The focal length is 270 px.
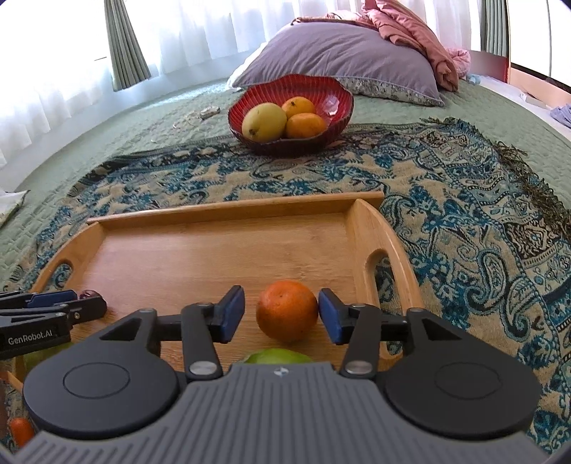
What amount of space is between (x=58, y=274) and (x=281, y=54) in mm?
846

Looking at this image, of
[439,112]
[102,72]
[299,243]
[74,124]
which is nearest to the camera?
[299,243]

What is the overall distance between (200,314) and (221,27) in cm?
162.5

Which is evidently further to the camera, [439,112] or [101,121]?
[101,121]

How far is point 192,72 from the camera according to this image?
4.528 ft

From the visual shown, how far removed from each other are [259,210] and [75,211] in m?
0.385

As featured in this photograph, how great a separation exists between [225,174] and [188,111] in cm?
60.7

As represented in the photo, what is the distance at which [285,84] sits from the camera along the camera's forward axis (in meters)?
0.472

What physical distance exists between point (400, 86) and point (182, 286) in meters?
0.689

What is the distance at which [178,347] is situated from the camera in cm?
16.6

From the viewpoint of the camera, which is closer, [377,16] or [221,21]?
[377,16]

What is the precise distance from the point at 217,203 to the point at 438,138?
14.65 inches

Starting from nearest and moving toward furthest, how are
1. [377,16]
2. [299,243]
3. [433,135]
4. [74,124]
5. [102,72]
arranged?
[299,243]
[433,135]
[377,16]
[74,124]
[102,72]

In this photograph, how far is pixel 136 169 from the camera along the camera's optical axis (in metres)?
0.447

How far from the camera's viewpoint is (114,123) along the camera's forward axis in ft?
3.574

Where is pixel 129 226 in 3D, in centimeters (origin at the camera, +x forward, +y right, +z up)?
(29.3, -19.2, 0.1)

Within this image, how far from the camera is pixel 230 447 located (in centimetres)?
3.4

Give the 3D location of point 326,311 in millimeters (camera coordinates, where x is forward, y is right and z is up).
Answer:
(114, 20, -37)

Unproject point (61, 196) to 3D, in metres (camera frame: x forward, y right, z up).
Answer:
(0.483, -0.544, 0.076)

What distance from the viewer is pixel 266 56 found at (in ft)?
2.529

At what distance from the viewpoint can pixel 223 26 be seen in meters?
1.167

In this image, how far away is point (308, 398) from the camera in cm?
4.7

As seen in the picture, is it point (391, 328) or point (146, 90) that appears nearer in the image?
point (391, 328)
